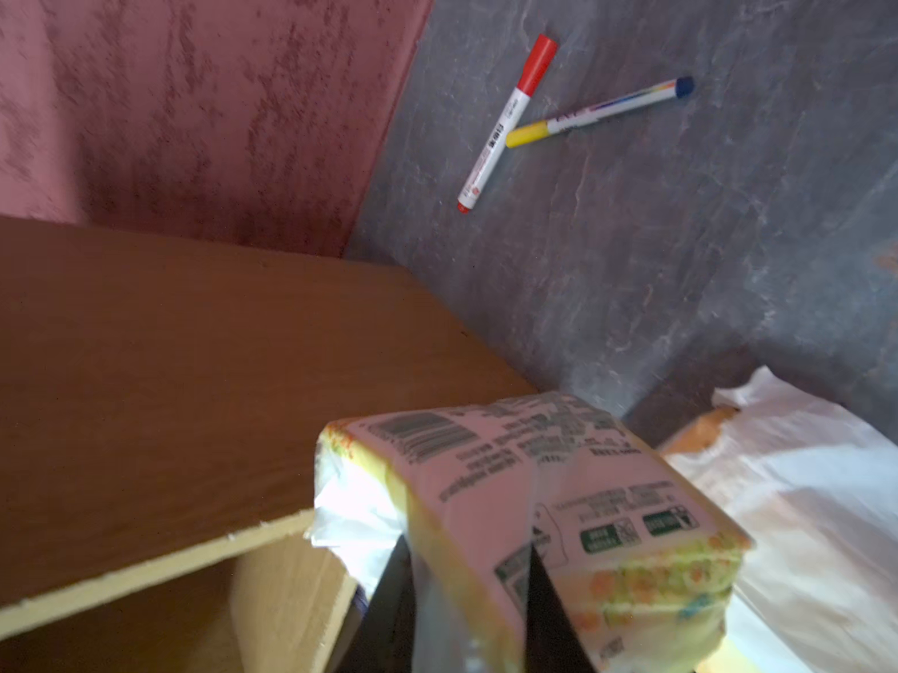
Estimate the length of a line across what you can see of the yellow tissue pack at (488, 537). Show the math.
Real size ≈ 12.0 cm
Endpoints: (310, 535), (750, 540)
Size in the image = √((750 - 310)² + (540 - 535)²) = 440 px
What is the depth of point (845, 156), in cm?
18.9
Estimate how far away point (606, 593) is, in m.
0.082
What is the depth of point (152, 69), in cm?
36.1
